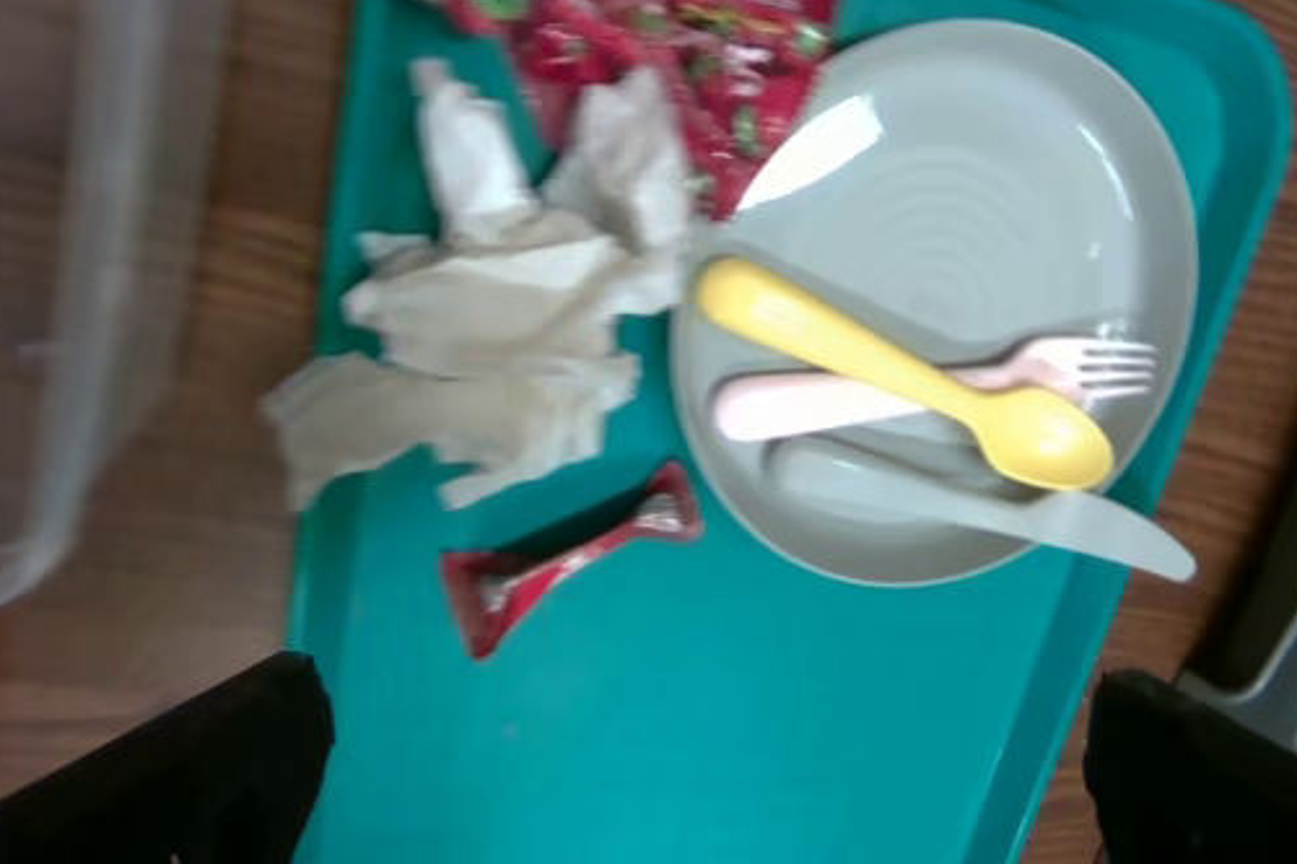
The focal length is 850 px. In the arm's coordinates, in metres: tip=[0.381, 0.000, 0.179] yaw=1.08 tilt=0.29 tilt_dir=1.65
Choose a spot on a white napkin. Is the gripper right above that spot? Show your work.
White napkin: pixel (491, 304)
Where the gripper would land: (579, 381)
Offset right in the picture ≈ -0.021 m
Offset up in the picture ≈ 0.020 m
Picture right, in the arm's axes = (cos(yaw), sin(yaw)) = (cos(1.08), sin(1.08)) = (0.471, 0.882)
Picture up, in the arm's axes = (-sin(yaw), cos(yaw)) = (-0.882, 0.471)
Move = offset right × picture right + offset up × picture up = -0.021 × (0.471, 0.882) + 0.020 × (-0.882, 0.471) = (-0.028, -0.009) m
Goal = tip + move = (0.381, 0.000) + (-0.028, -0.009) = (0.353, -0.009) m
Length of the move = √((-0.028)² + (-0.009)²) = 0.029 m
Lined up (within 0.02 m)? 0.029 ≥ 0.02, so no
